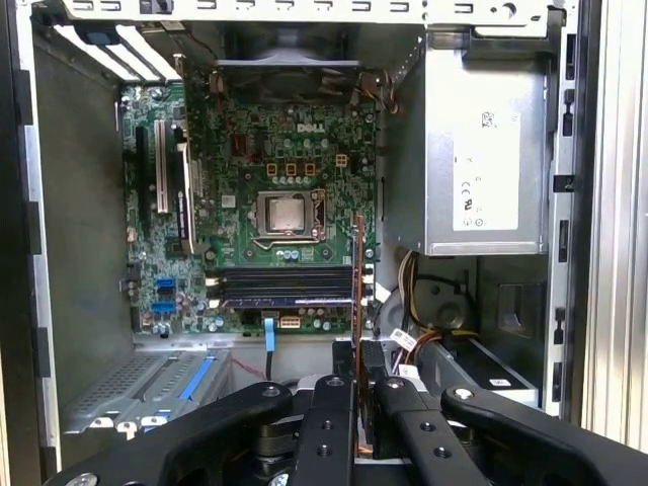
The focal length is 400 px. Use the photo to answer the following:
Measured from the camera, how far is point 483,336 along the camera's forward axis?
389 millimetres

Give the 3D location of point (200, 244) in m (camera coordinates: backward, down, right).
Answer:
(-0.352, -0.002, -0.109)

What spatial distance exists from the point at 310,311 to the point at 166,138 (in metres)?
0.213

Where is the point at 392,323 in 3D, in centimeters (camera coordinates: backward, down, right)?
(-42.0, 8.0, 7.1)

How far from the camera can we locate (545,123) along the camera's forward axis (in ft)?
0.828

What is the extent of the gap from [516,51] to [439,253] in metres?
0.131

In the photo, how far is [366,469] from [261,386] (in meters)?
0.041

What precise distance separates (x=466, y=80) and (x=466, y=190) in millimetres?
69

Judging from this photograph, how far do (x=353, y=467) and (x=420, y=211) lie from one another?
204 millimetres

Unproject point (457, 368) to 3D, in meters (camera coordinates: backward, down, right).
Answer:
(-0.311, 0.094, 0.103)

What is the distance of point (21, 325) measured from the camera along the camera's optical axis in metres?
0.238

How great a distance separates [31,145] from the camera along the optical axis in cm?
23.4

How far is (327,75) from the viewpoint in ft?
0.899

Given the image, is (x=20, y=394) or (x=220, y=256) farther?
(x=220, y=256)

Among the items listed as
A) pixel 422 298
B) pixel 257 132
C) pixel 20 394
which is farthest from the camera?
pixel 422 298

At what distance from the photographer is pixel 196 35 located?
0.257 m

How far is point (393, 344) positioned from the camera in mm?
411

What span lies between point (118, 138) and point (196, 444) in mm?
370

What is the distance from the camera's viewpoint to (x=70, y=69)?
0.308m

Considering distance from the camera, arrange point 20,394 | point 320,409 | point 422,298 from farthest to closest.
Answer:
point 422,298 > point 20,394 > point 320,409

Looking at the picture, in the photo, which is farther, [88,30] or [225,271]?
[225,271]

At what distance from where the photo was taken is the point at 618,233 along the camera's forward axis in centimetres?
23.9

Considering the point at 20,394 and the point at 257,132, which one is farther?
the point at 257,132
